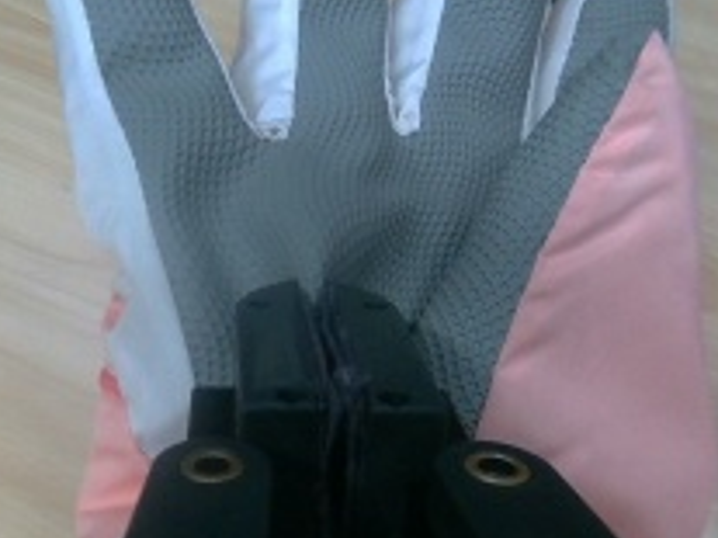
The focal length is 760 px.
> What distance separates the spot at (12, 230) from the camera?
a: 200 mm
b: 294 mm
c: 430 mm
a
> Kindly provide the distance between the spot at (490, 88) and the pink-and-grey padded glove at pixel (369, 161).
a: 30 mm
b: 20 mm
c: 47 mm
a
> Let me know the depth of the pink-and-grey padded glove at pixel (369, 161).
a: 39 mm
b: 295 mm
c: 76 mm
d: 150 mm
d
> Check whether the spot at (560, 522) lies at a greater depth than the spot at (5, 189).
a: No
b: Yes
a
